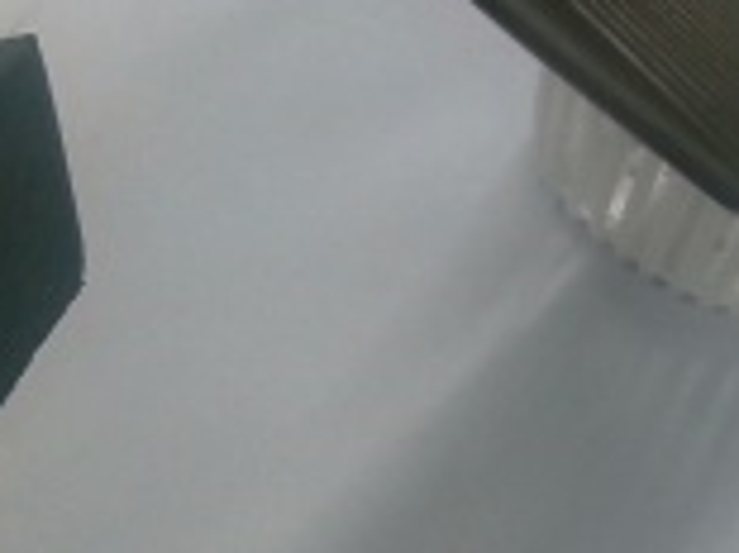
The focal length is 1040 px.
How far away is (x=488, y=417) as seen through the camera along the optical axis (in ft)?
0.663

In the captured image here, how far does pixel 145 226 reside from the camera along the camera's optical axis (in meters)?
0.222

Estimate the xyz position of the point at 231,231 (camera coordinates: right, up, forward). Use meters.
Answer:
(-0.028, 0.010, 0.221)

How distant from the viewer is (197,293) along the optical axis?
0.215 metres

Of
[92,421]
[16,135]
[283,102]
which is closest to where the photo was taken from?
[16,135]

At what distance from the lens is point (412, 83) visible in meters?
0.237

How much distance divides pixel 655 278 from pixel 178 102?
0.111 m

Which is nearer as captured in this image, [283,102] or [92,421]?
[92,421]

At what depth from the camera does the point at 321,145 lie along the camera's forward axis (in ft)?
0.754

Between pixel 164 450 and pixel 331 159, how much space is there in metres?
0.069

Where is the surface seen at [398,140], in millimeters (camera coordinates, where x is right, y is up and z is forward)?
(7, 30, 230)

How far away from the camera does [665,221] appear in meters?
0.188

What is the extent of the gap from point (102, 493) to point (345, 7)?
121 millimetres

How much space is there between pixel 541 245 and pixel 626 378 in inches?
1.32

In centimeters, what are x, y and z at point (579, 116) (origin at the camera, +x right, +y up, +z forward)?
(3.8, 2.9, 18.4)

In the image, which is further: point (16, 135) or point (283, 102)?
point (283, 102)

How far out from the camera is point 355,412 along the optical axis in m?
0.203

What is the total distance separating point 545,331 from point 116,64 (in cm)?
11.4

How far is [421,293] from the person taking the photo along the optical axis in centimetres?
21.4

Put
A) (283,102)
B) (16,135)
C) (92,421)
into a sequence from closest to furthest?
(16,135)
(92,421)
(283,102)

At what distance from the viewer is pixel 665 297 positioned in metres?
0.211
